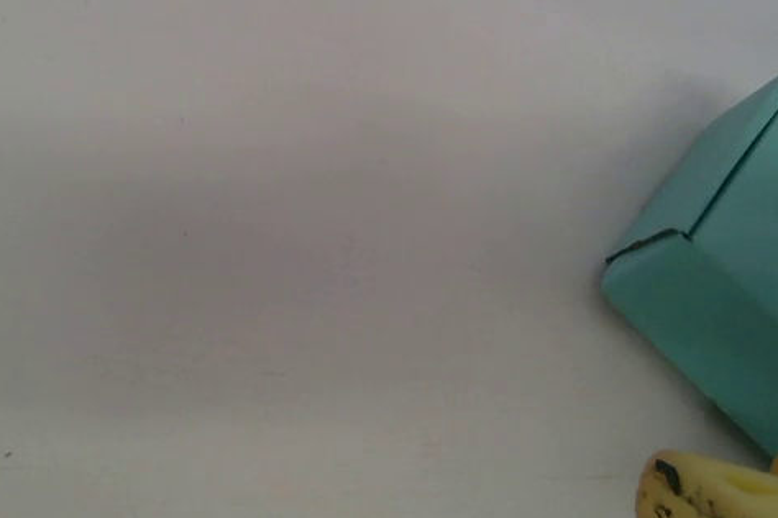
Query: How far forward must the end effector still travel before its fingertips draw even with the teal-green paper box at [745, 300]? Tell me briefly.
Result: Around 12.2 centimeters forward.
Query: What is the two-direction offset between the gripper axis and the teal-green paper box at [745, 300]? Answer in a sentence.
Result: The gripper should go 14.7 centimeters right and 4.0 centimeters down.
